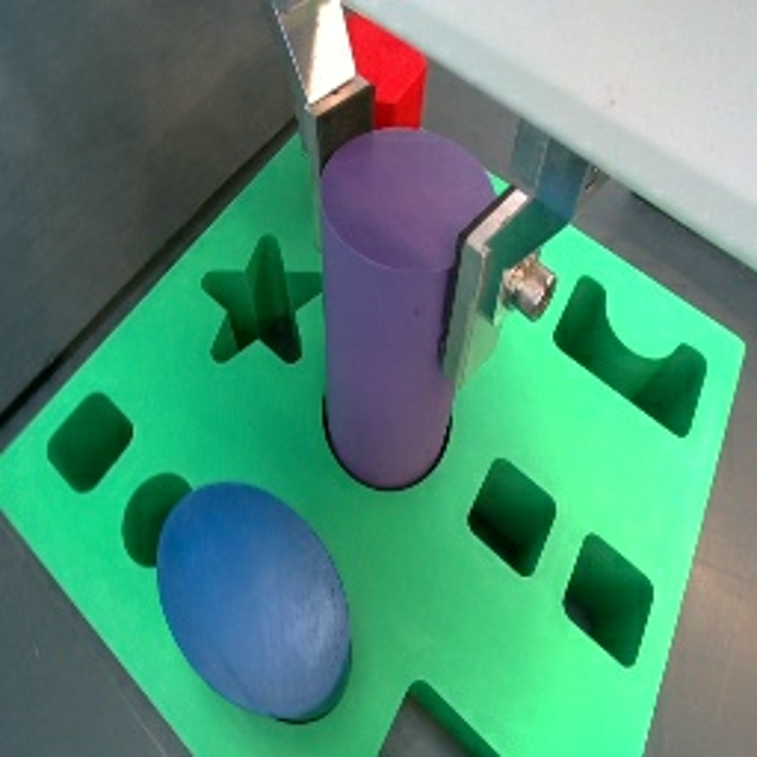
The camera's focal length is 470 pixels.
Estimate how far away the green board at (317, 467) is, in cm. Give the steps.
Physical size ≈ 24.6 cm
Edge pixels: (57, 398), (689, 567)
Size in the image = √((689 − 57)² + (567 − 398)²) = 654 px
Depth = focal length × physical size ÷ size in the image = 470 × 24.6 ÷ 654 = 17.7 cm
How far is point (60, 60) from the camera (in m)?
0.239
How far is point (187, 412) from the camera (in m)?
0.183
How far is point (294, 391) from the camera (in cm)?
18.8
